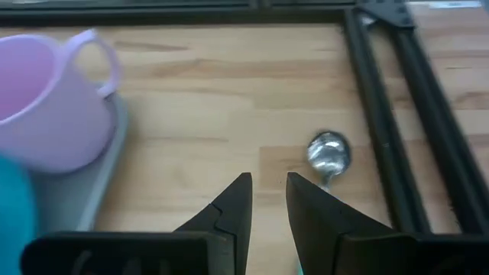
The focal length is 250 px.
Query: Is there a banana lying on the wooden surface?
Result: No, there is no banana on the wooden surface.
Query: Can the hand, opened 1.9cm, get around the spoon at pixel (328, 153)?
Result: No.
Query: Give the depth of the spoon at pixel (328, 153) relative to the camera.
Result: Around 22.5cm.
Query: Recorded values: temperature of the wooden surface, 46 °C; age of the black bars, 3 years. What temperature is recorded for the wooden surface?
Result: 46 °C.
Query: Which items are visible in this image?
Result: A pink cup, a grey tray-like object, a teal object, a metal spoon, black bars, a wooden surface and black gripper fingers are visible.
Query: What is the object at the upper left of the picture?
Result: A pink cup.
